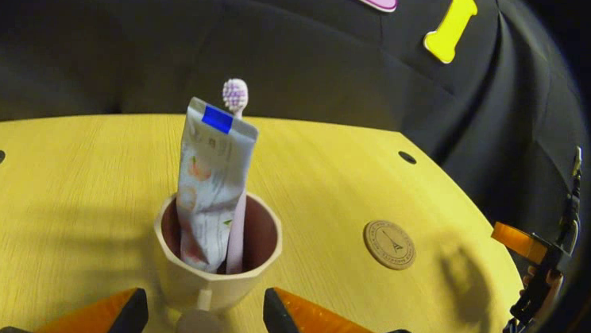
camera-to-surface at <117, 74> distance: 275 mm
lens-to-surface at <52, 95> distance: 235 mm
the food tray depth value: no food tray visible
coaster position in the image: <389, 244>
